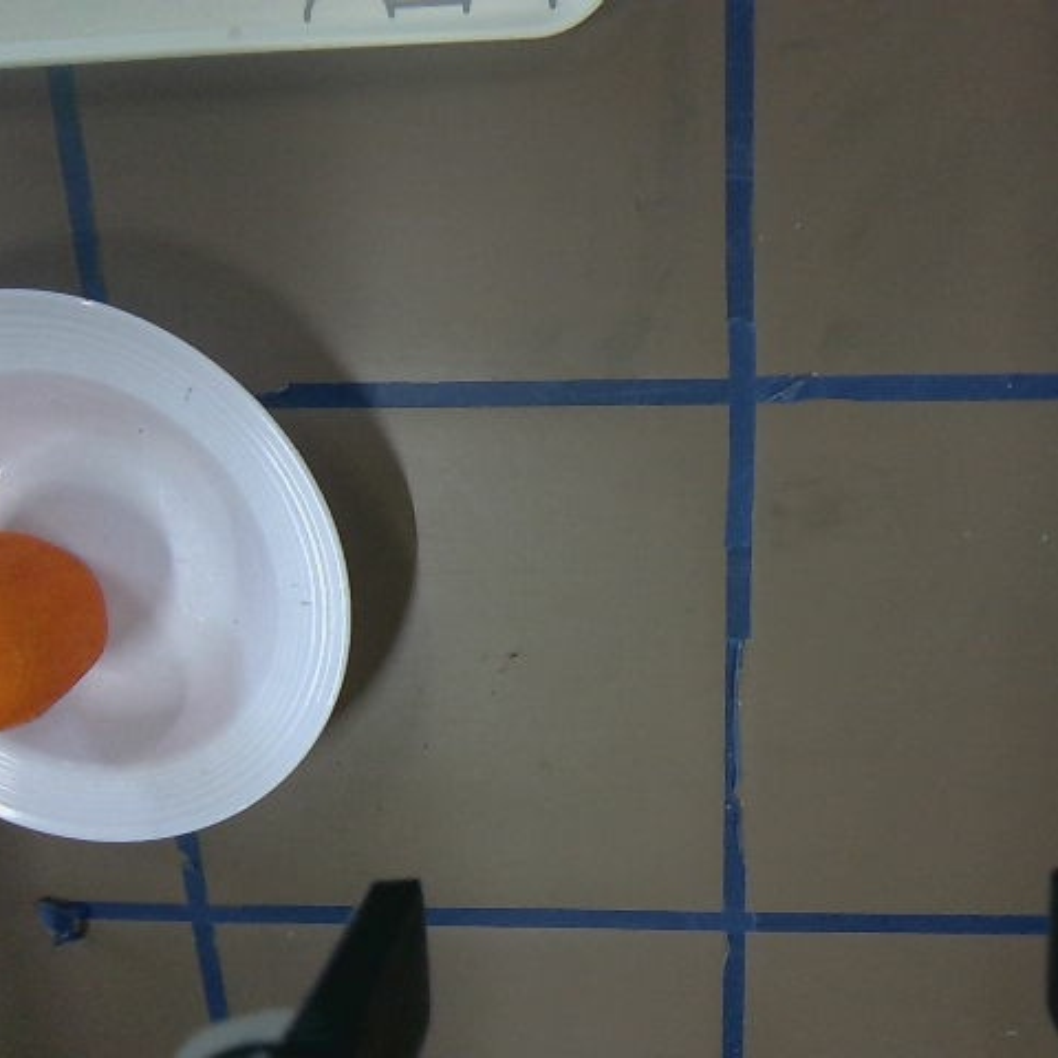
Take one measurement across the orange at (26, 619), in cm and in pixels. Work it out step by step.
Actual size: about 7.4 cm
Edge pixels: (26, 534), (26, 721)
Size in pixels = 721 - 534 = 187 px
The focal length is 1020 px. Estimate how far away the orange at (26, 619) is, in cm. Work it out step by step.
Distance = focal length * actual size / size in pixels = 1020 * 7.4 / 187 = 40.4 cm
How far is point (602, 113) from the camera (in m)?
0.36
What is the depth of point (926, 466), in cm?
39.4
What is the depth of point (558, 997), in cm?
47.5
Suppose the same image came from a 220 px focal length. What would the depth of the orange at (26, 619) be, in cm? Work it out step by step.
Distance = focal length * actual size / size in pixels = 220 * 7.4 / 187 = 8.7 cm
